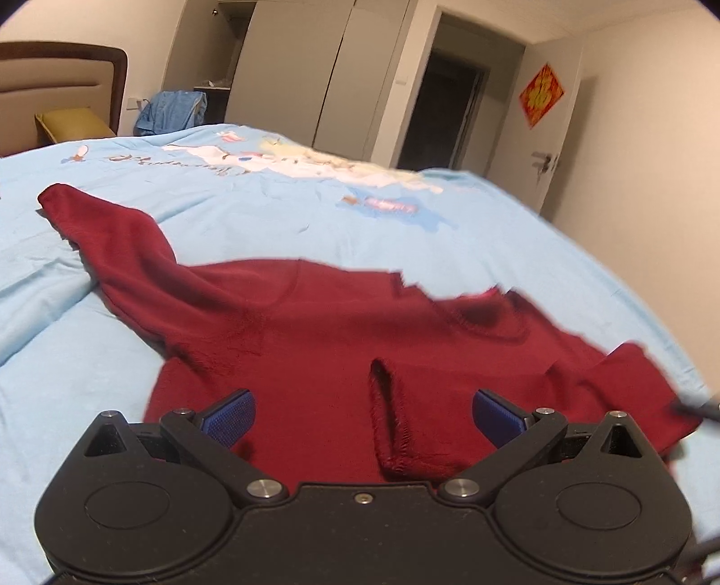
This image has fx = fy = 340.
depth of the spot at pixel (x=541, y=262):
0.62 metres
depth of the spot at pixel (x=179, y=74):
2.01 metres
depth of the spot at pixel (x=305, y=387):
0.20 metres
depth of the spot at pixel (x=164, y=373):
0.18 metres
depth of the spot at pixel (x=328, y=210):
0.58 metres
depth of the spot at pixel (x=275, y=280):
0.29 metres
